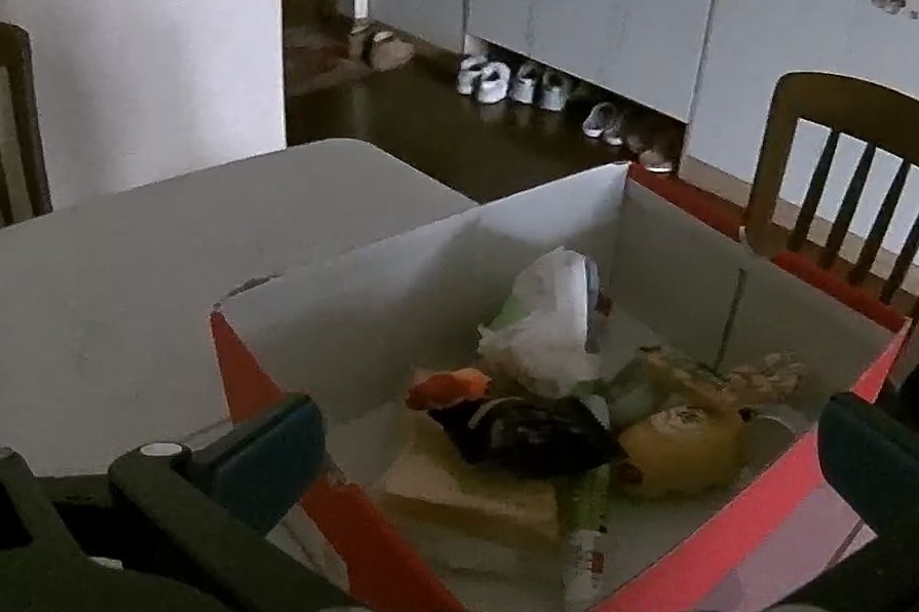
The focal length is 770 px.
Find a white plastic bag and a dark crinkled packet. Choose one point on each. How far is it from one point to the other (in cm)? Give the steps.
White plastic bag: at (554, 317), depth ≈ 35.6 cm
Dark crinkled packet: at (530, 425), depth ≈ 32.3 cm
Gap across the image ≈ 4.4 cm
Depth gap = 35.6 - 32.3 = 3.3 cm
Straight-line distance = √(gap across the image² + depth gap²) = √(4.4² + 3.3²) = 5.5 cm
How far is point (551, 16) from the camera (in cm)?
242.7
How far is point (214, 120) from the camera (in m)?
1.302
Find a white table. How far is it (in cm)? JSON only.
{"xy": [66, 272], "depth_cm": 46.6}
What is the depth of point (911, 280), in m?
1.876
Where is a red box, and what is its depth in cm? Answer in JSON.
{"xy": [688, 542], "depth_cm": 24.4}
